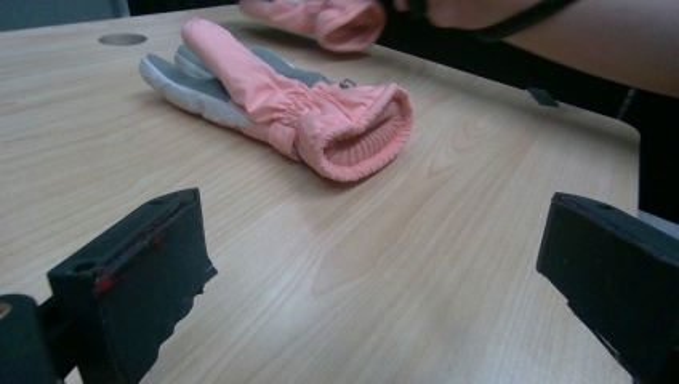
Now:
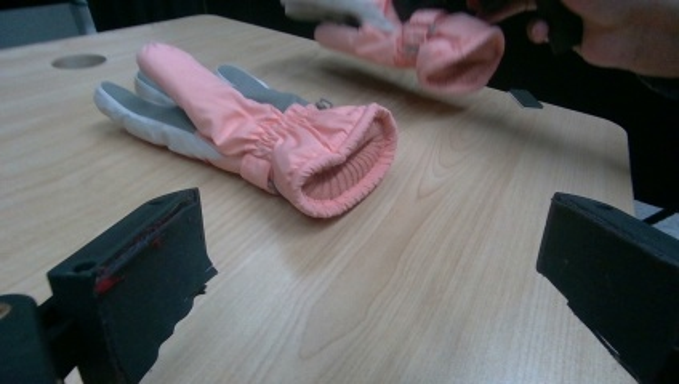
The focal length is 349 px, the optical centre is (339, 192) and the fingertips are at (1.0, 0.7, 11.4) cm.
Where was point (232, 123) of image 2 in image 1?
[263, 94]
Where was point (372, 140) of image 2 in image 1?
[390, 118]
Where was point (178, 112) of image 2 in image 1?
[214, 83]
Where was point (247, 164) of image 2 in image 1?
[274, 130]
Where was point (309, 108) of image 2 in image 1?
[333, 86]
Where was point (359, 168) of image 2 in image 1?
[376, 142]
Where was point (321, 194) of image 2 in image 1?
[340, 160]
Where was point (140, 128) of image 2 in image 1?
[178, 96]
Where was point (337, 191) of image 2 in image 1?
[354, 159]
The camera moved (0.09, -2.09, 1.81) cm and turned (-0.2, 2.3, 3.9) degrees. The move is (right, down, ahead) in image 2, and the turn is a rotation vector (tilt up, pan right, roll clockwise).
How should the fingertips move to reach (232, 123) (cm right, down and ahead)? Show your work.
Same point in image 1: (263, 94)
Lens distortion: small
With the camera's turn undone = (263, 94) rotated by (0.2, -2.3, -3.9) degrees = (241, 98)
Parallax in y = 98 - 123 = -25 px
Pixels from centre = 98 - 192 = -94 px
Depth = (focal length · move down - pixels from centre · move ahead) / parallax = (349 · (-2.09) - (-94) · 1.81) / (-25) = (-729.41 - (-170.14)) / (-25) = -559.27 / (-25) = 22.4 cm
Right of the camera = (x - centre x) · depth / focal length = (232 - 339) · 22.4 / 349 = -6.9 cm
Down from the camera = (y - centre y) · depth / focal length = (123 - 192) · 22.4 / 349 = -4.4 cm
From the fingertips = (right, down, depth) - fingertips = (-6.9, -4.4, 22.4) - (1.0, 0.7, 11.4) = (-7.9, -5.1, 11.0) cm
Between the fingers? no
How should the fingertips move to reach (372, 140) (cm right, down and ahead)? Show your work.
Same point in image 1: (390, 118)
Lens distortion: small
With the camera's turn undone = (390, 118) rotated by (0.2, -2.3, -3.9) degrees = (371, 114)
Parallax in y = 114 - 140 = -26 px
Pixels from centre = 114 - 192 = -78 px
Depth = (focal length · move down - pixels from centre · move ahead) / parallax = (349 · (-2.09) - (-78) · 1.81) / (-26) = (-729.41 - (-141.18)) / (-26) = -588.23 / (-26) = 22.6 cm
Right of the camera = (x - centre x) · depth / focal length = (372 - 339) · 22.6 / 349 = 2.1 cm
Down from the camera = (y - centre y) · depth / focal length = (140 - 192) · 22.6 / 349 = -3.4 cm
From the fingertips = (right, down, depth) - fingertips = (2.1, -3.4, 22.6) - (1.0, 0.7, 11.4) = (1.1, -4.1, 11.2) cm
Between the fingers? no
